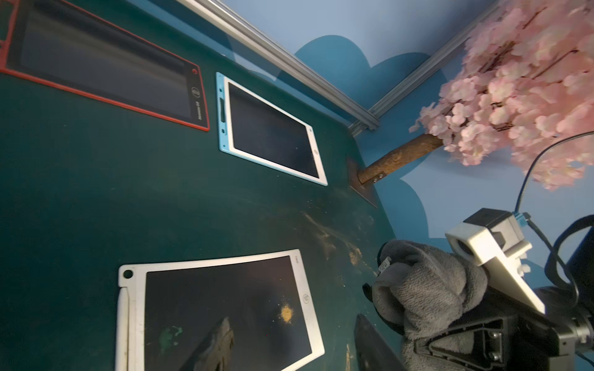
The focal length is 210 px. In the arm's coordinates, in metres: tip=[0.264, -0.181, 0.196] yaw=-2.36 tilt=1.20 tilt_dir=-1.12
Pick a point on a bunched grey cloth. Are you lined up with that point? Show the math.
Bunched grey cloth: at (427, 289)
Where the gripper would land, going straight down: (177, 340)
Gap right in the picture ≈ 0.148 m
Gap up in the picture ≈ 0.034 m
Picture right, in the arm's axes = (cos(yaw), sin(yaw)) = (cos(-2.36), sin(-2.36)) = (-0.710, -0.704)
Picture up, in the arm's axes = (-sin(yaw), cos(yaw)) = (0.704, -0.710)
Move = gap right × picture right + gap up × picture up = 0.148 × (-0.710, -0.704) + 0.034 × (0.704, -0.710) = (-0.081, -0.128) m
Goal = tip + move = (0.264, -0.181) + (-0.081, -0.128) = (0.183, -0.309) m
Distance to move = √((-0.081)² + (-0.128)²) = 0.151 m
Lined up (within 0.02 m)? 0.151 ≥ 0.02, so no
